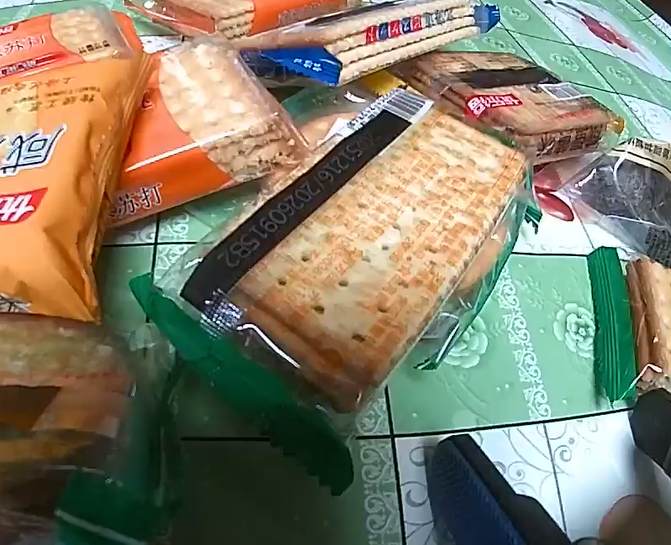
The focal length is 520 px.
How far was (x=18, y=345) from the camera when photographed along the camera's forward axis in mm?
82

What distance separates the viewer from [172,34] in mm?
217

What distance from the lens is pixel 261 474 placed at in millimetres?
106

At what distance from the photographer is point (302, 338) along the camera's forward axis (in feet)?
0.299

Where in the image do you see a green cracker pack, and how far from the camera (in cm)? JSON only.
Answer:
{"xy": [377, 254], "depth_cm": 10.4}

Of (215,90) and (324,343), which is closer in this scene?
(324,343)

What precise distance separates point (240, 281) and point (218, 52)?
0.095 meters

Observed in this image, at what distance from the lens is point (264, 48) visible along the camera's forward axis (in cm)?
16.6

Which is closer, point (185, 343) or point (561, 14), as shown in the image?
point (185, 343)

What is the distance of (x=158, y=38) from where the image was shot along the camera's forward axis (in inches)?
8.39

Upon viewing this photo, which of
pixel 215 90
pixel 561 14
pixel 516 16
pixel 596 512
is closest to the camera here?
pixel 596 512

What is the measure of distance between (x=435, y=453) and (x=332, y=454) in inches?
1.22

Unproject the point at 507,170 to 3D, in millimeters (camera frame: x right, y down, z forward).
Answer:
(45, -26, 127)

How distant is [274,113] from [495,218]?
0.064 metres

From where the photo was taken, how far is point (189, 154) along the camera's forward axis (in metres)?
0.126

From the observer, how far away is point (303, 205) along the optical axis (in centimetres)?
11.0

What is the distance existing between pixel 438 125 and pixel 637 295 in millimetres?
84

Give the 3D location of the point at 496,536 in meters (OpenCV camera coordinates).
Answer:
(0.031, 0.046, 0.081)
